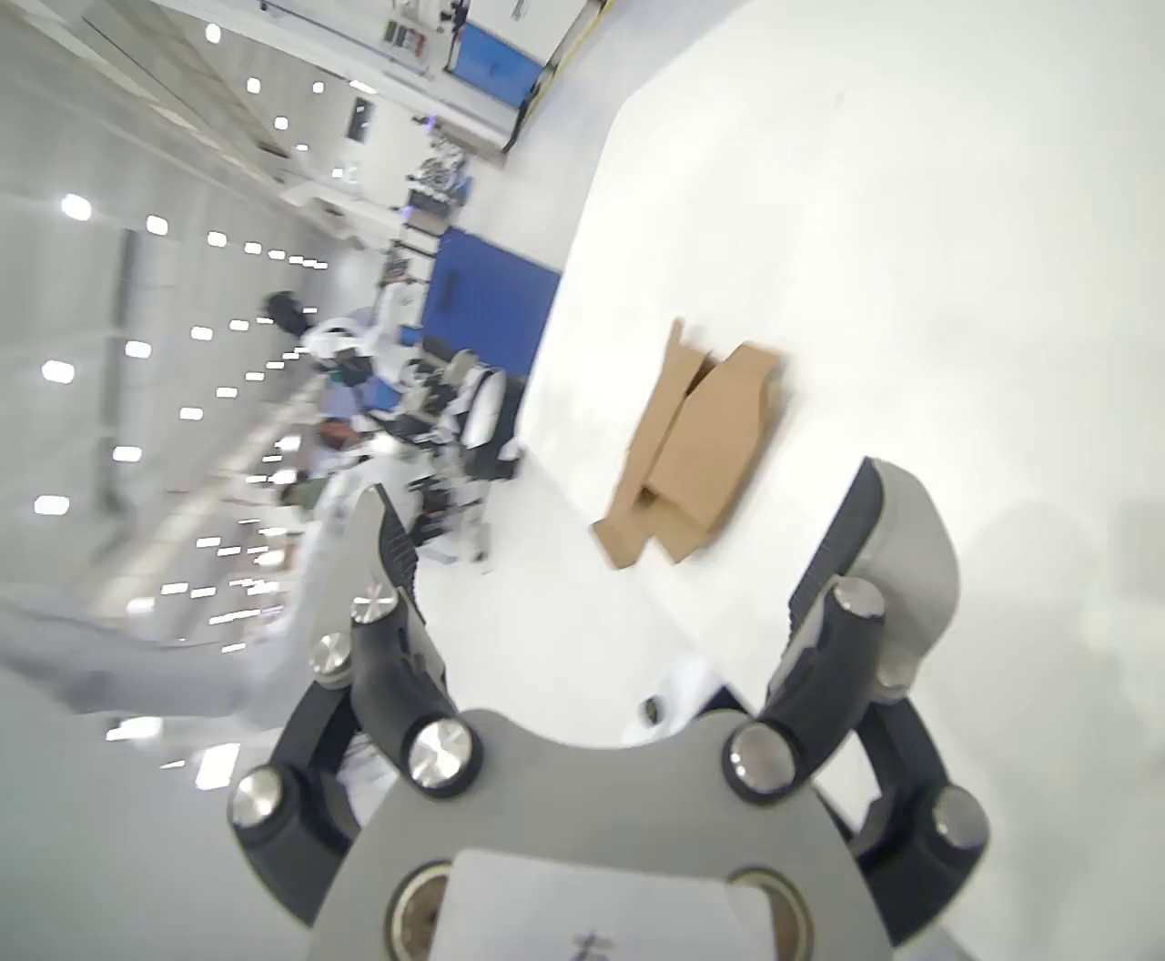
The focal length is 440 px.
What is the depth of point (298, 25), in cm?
379.7
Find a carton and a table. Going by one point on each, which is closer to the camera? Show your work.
Carton: at (696, 447), depth ≈ 33.8 cm
Table: at (865, 182), depth ≈ 28.5 cm
Compare the depths: 28.5 < 33.8
Closer: table
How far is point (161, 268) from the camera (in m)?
4.605
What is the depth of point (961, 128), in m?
0.235
